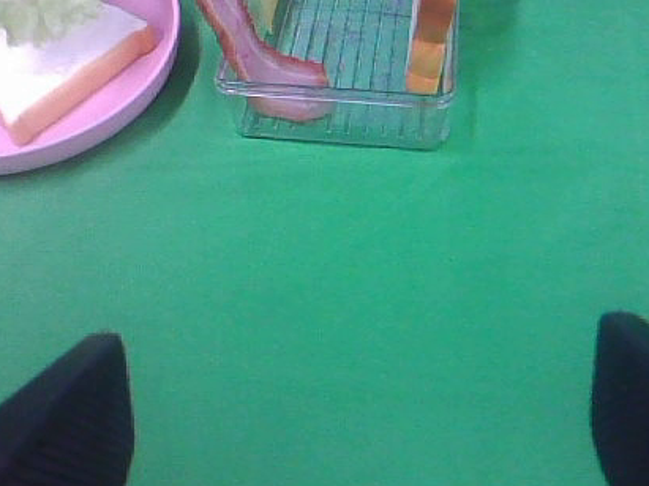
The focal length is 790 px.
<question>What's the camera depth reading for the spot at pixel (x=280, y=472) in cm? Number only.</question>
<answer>35.3</answer>
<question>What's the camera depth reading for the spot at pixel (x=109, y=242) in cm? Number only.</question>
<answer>42.3</answer>
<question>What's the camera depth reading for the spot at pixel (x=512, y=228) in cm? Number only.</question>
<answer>41.6</answer>
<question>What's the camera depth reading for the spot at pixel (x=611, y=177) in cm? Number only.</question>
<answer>43.2</answer>
